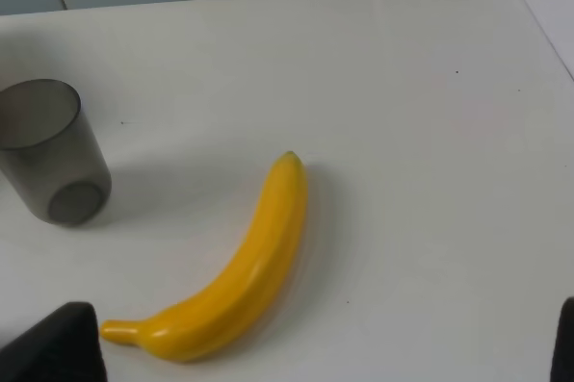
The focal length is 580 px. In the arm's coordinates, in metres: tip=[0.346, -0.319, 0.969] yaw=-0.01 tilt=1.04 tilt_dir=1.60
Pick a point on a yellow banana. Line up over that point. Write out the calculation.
Yellow banana: at (240, 267)
Where the gripper would land: below the image
Gap right in the image ≈ -0.061 m
Gap up in the image ≈ 0.134 m
Image right, in the arm's axes = (cos(yaw), sin(yaw)) = (cos(-0.01), sin(-0.01)) = (1.000, -0.010)
Image up, in the arm's axes = (-sin(yaw), cos(yaw)) = (0.010, 1.000)
Move = gap right × image right + gap up × image up = -0.061 × (1.000, -0.010) + 0.134 × (0.010, 1.000) = (-0.060, 0.135) m
Goal = tip + move = (0.346, -0.319) + (-0.060, 0.135) = (0.286, -0.184) m
Distance to move = √((-0.060)² + 0.135²) = 0.148 m
Already lined up (within 0.02 m)? 0.148 ≥ 0.02, so no
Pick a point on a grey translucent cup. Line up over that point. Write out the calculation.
Grey translucent cup: at (49, 151)
Where the gripper would land: below the image
Gap right in the image ≈ -0.187 m
Gap up in the image ≈ 0.200 m
Image right, in the arm's axes = (cos(yaw), sin(yaw)) = (cos(-0.01), sin(-0.01)) = (1.000, -0.010)
Image up, in the arm's axes = (-sin(yaw), cos(yaw)) = (0.010, 1.000)
Move = gap right × image right + gap up × image up = -0.187 × (1.000, -0.010) + 0.200 × (0.010, 1.000) = (-0.185, 0.202) m
Goal = tip + move = (0.346, -0.319) + (-0.185, 0.202) = (0.161, -0.117) m
Distance to move = √((-0.185)² + 0.202²) = 0.274 m
Already lined up (within 0.02 m)? 0.274 ≥ 0.02, so no
